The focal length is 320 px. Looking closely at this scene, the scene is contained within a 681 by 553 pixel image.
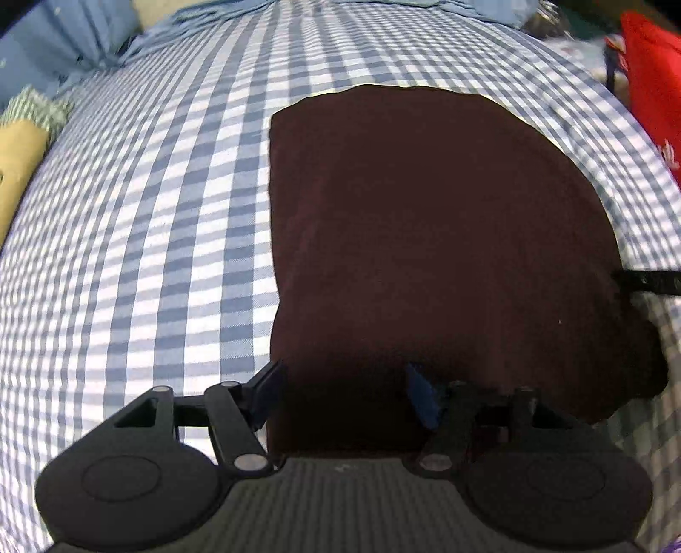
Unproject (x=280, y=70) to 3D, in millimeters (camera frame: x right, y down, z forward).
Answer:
(-104, -357, 404)

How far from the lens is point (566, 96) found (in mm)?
368

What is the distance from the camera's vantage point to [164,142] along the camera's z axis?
34.5 centimetres

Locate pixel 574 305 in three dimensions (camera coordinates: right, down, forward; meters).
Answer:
(0.169, 0.008, 0.190)

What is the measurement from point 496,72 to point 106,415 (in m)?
0.694

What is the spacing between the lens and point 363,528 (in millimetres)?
43

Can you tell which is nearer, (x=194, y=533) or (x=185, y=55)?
(x=194, y=533)

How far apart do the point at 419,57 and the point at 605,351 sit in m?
0.502

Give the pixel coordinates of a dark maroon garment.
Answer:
(426, 238)

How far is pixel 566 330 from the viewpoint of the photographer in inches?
7.26

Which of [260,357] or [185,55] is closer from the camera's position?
[260,357]

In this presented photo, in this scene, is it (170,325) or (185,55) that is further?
(185,55)

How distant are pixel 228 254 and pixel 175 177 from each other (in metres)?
0.147

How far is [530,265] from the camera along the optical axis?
8.14 inches

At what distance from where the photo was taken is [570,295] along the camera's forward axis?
0.193 meters

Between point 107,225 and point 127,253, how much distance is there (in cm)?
7.1

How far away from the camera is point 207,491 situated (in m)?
0.048

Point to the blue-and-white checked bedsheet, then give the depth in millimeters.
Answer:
(149, 213), 289 millimeters

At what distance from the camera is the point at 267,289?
0.243 metres
